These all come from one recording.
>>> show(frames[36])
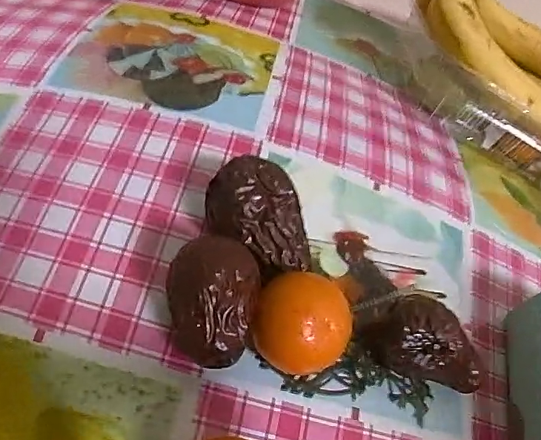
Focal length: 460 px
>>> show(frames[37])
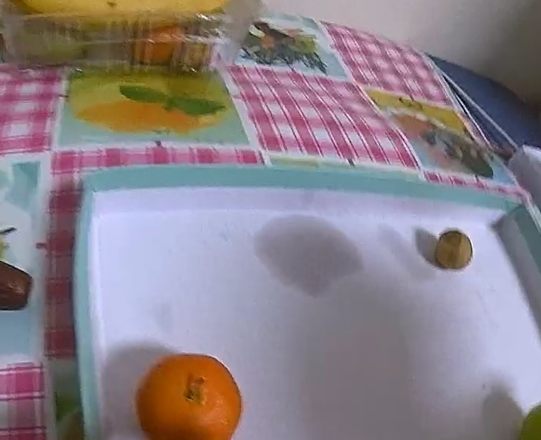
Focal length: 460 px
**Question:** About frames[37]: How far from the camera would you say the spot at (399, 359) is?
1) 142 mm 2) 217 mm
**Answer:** 2)

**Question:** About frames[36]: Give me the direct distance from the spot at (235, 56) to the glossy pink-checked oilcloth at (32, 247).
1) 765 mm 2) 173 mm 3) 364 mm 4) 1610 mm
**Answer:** 2)

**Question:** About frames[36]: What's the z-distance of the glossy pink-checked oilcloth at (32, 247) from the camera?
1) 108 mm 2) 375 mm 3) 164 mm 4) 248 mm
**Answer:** 3)

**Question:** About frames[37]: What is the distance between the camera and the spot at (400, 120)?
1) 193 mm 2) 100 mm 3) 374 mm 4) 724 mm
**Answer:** 3)

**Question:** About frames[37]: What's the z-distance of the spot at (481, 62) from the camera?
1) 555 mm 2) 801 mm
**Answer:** 1)

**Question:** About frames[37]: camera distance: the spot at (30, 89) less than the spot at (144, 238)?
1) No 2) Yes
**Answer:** 1)

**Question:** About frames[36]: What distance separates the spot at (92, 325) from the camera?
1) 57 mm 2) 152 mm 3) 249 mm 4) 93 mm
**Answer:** 2)

